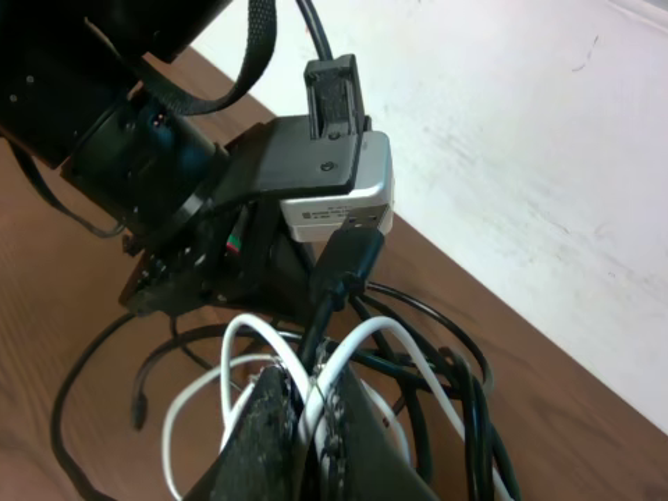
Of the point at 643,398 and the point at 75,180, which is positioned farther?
the point at 643,398

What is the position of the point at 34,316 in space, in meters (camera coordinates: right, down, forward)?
(-0.304, 0.067, 0.434)

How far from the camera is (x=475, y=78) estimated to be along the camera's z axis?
539 millimetres

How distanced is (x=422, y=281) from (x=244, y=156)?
0.46 meters

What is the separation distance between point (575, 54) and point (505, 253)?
0.25m

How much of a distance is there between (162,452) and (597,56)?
554 millimetres

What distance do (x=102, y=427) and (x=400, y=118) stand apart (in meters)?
0.51

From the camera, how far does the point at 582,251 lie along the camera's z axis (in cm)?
54.5

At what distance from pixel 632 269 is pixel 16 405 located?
636mm

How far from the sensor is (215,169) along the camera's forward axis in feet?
0.65

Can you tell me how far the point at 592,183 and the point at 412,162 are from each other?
0.22 meters

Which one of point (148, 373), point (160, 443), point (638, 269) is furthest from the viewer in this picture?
point (638, 269)

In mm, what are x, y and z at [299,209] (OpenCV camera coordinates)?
(-14, -16, 177)

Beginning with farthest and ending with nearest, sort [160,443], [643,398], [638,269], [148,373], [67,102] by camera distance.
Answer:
1. [643,398]
2. [638,269]
3. [148,373]
4. [160,443]
5. [67,102]

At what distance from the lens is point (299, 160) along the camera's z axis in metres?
0.18

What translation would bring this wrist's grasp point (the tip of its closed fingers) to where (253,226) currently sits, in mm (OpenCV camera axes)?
(-28, -45, 99)

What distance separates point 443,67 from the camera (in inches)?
21.97

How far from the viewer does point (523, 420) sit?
52.4 centimetres

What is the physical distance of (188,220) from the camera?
0.19 metres

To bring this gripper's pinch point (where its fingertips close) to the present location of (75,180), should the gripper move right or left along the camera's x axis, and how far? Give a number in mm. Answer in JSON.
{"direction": "left", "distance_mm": 98}

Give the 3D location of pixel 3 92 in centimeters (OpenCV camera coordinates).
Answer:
(-11.7, -5.6, 15.0)

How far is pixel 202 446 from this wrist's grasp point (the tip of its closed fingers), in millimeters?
360

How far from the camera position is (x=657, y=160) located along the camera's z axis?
46.0 centimetres

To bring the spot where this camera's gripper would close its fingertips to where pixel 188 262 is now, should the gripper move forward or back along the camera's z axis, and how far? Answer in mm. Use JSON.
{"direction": "forward", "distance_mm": 89}

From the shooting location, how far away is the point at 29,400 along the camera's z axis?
38.5 centimetres

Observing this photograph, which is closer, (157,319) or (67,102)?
(67,102)

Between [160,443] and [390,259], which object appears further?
[390,259]
